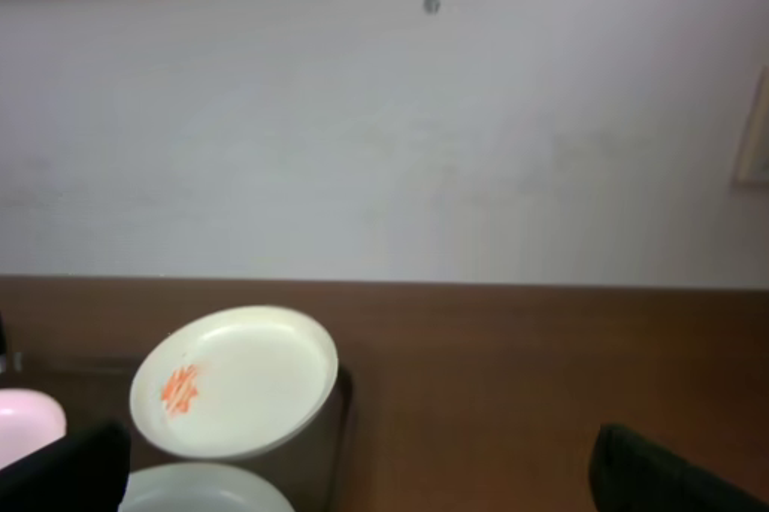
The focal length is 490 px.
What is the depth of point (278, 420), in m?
0.422
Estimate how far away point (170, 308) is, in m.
0.630
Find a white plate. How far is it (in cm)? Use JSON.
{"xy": [233, 381], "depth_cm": 46.7}
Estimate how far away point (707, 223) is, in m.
0.571
